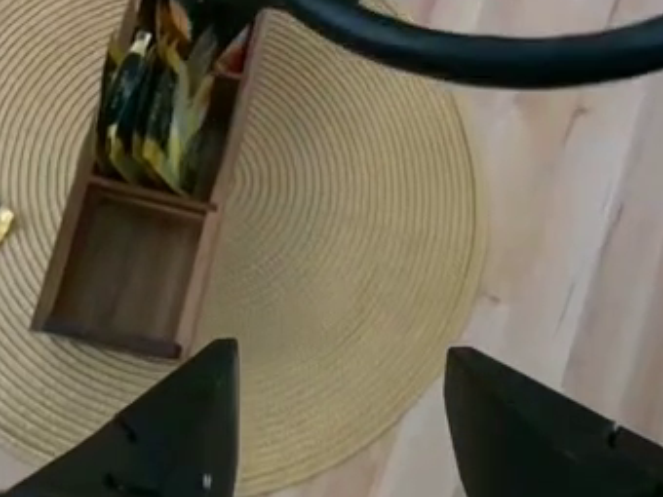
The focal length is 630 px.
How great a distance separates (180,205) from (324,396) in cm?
13.9

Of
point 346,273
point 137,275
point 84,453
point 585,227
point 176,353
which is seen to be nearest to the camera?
point 84,453

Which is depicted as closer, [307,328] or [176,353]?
[176,353]

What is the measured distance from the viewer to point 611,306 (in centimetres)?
42.9

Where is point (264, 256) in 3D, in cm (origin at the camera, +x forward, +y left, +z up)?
(38.3, 4.1, -0.5)

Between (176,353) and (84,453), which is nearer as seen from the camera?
(84,453)

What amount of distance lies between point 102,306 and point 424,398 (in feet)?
0.649

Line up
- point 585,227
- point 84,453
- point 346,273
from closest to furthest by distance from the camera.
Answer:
point 84,453 → point 346,273 → point 585,227

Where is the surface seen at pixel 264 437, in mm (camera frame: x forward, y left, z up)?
(360, 39, -109)

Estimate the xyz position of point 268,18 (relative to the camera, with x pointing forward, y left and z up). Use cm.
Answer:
(41.4, 4.2, 15.0)

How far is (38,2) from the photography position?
383 millimetres

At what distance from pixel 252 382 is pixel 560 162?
257 millimetres

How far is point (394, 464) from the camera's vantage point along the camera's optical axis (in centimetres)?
37.5

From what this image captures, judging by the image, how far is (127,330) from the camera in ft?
1.132

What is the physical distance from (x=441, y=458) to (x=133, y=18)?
0.308m

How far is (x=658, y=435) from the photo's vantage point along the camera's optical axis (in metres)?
0.417

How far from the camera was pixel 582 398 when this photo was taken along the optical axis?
1.348ft

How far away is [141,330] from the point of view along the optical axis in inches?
13.65

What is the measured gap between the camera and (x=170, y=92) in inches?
12.69

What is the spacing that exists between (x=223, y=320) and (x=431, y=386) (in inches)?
5.26

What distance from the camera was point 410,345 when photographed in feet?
1.284

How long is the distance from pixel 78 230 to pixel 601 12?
0.402 m

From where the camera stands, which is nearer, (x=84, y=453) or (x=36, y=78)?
(x=84, y=453)
